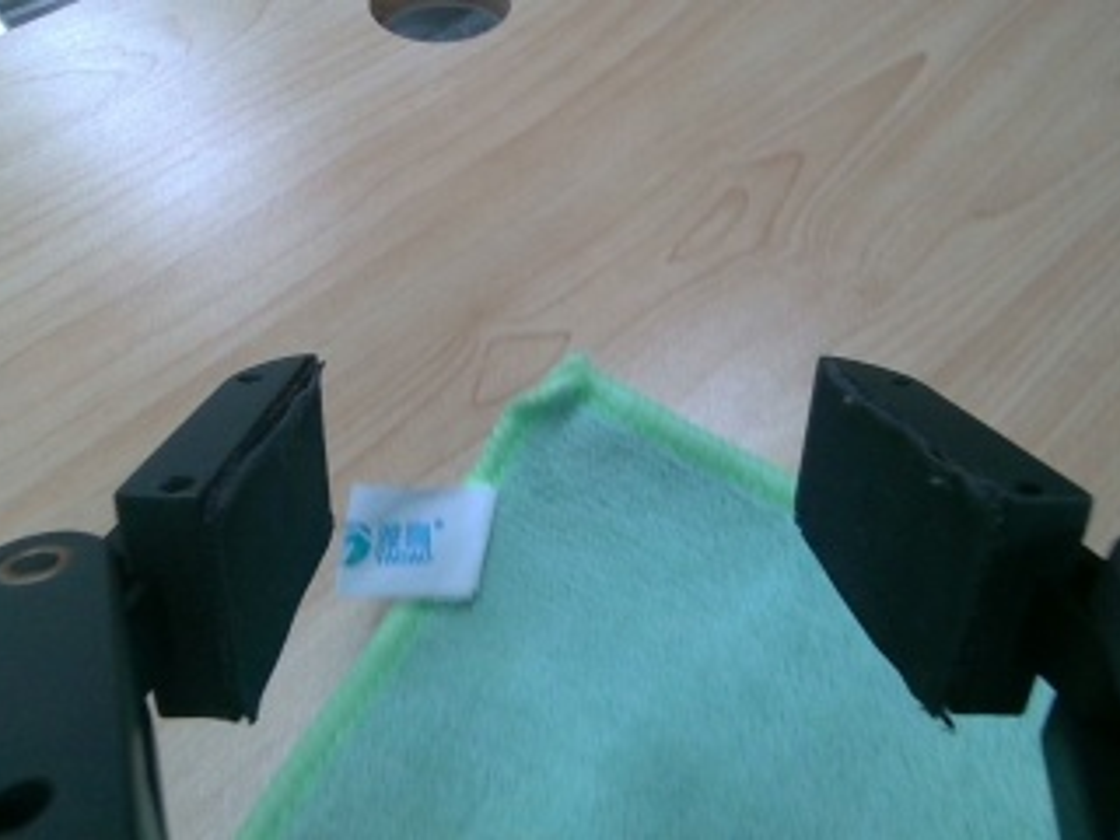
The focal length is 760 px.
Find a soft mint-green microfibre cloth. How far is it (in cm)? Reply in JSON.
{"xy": [659, 694], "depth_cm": 14.7}
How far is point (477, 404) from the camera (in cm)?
18.0
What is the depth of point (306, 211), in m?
0.210
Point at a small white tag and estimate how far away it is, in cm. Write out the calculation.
Location: (418, 533)
Edges: (416, 595), (419, 490)
Size in pixels = sqrt((419 - 416)^2 + (595 - 490)^2) = 105 px
Real size: about 2.3 cm
Depth = focal length * real size / size in pixels = 760 * 2.3 / 105 = 16.6 cm
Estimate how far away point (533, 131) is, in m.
0.228
